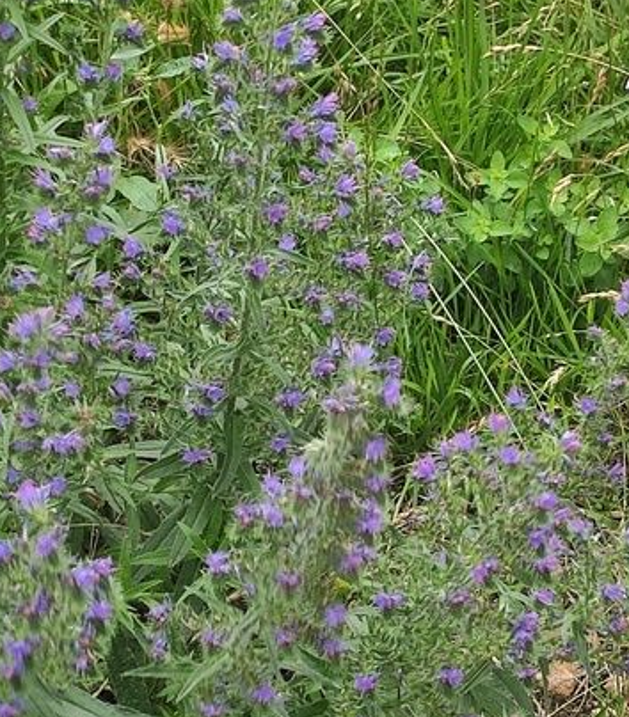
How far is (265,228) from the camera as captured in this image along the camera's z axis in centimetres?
186

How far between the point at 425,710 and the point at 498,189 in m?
1.32

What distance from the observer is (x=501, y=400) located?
2.63 m

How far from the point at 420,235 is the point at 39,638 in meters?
1.19

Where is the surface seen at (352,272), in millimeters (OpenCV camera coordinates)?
(53, -117, 2075)

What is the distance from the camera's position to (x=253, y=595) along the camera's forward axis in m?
1.62

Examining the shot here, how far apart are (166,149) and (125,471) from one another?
85cm

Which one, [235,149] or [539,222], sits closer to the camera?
[235,149]

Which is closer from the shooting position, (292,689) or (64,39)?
(292,689)

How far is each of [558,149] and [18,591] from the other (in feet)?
5.97

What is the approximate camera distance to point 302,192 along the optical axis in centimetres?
209

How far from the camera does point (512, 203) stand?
9.66 feet

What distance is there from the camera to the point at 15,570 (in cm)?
148

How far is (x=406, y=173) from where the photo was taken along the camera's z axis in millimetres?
2208

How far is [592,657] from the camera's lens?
1.97 meters

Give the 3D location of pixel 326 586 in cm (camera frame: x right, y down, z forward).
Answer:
(1, 25, 163)

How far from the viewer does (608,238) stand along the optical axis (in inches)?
112

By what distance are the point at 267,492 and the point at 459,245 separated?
52.5 inches

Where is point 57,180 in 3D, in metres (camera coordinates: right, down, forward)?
(-0.35, -0.24, 2.11)

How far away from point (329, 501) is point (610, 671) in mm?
1163
